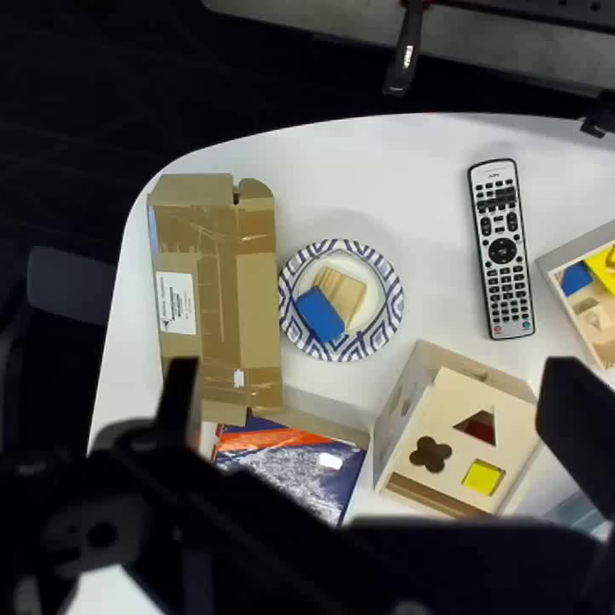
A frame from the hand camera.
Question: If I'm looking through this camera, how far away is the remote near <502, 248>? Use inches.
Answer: 27.6 inches

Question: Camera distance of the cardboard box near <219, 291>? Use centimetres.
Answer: 71.9 centimetres

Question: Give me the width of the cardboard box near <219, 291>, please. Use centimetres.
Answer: 14.6 centimetres

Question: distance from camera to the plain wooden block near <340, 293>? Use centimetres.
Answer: 75.4 centimetres

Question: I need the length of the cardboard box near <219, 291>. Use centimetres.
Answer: 30.0 centimetres

